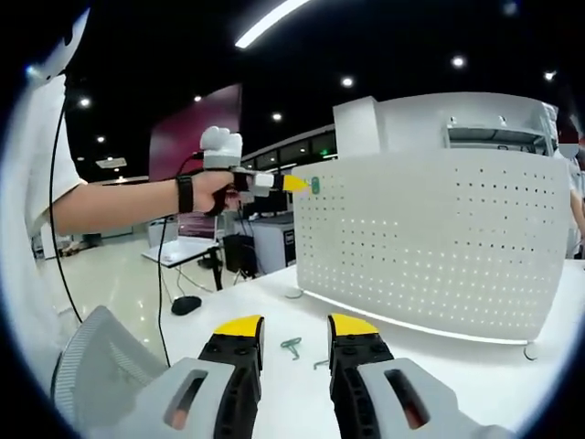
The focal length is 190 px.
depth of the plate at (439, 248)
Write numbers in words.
one foot
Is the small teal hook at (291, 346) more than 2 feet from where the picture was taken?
no
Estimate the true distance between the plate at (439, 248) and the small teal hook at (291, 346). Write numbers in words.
one foot
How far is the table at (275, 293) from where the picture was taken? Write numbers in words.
two feet
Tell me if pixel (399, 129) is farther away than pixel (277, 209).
no
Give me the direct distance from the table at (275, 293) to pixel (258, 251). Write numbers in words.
seven feet
